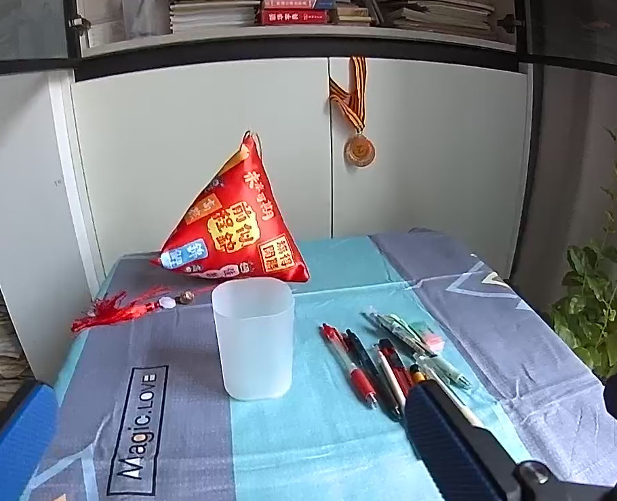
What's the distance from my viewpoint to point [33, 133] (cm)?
Its depth is about 64.7 centimeters.

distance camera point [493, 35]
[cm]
That's 91.9 centimeters.

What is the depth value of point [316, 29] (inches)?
Looks like 29.9 inches.

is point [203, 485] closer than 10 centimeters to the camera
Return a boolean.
false

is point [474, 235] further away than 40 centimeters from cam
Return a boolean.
true

